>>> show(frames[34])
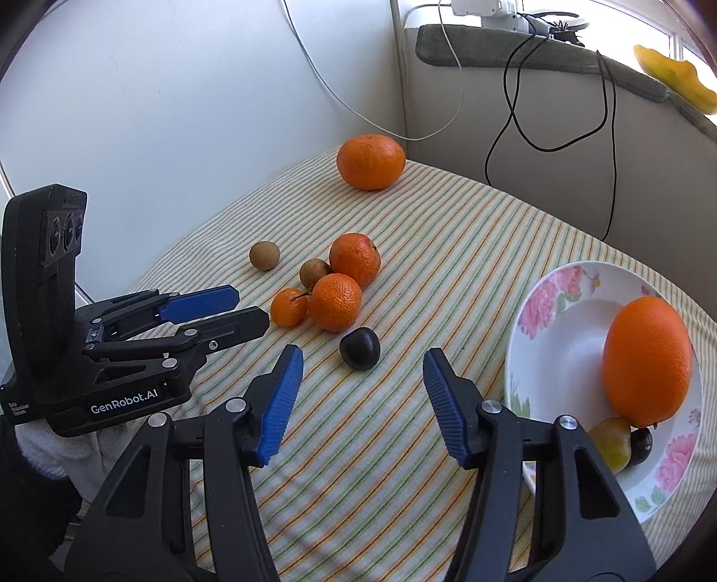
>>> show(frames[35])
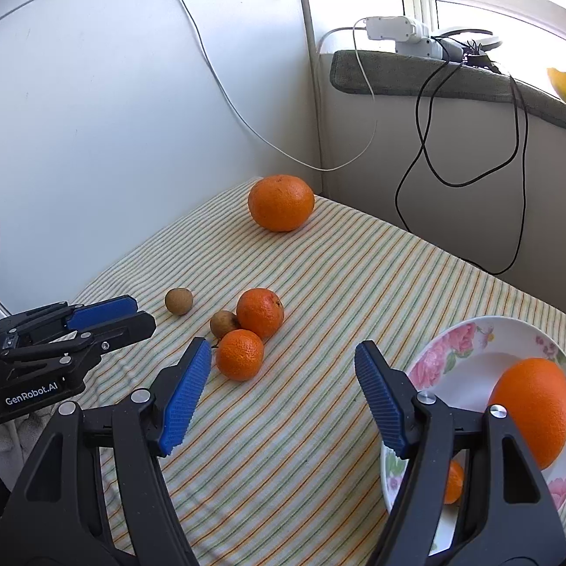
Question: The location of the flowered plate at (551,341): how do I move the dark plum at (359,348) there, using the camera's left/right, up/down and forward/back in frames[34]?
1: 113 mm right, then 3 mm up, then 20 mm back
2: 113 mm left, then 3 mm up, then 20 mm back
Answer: 1: 113 mm right, then 3 mm up, then 20 mm back

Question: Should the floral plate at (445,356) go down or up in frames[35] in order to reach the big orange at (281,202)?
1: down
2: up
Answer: 2: up

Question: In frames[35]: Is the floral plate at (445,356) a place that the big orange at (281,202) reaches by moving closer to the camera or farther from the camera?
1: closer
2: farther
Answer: 1: closer

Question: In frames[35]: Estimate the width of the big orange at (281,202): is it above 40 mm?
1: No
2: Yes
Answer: 2: Yes

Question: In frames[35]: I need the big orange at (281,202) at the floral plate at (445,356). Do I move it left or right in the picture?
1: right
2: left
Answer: 1: right

